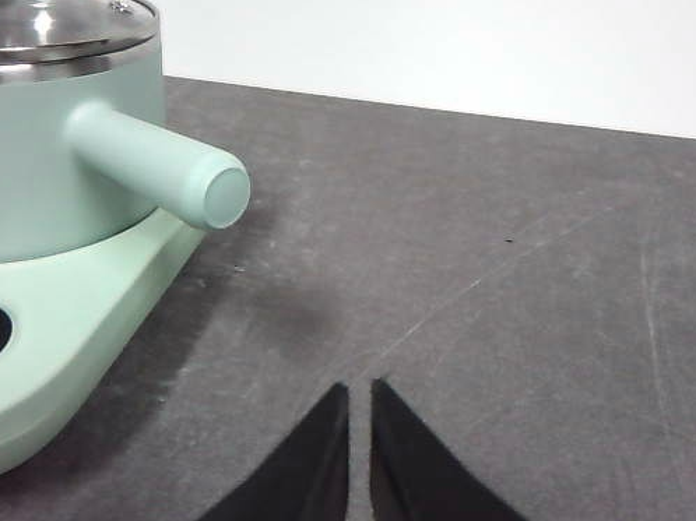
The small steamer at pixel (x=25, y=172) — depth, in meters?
0.268
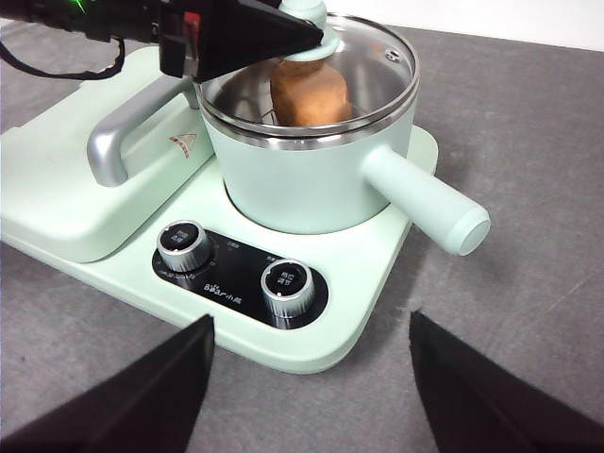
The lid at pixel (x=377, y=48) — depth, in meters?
0.328
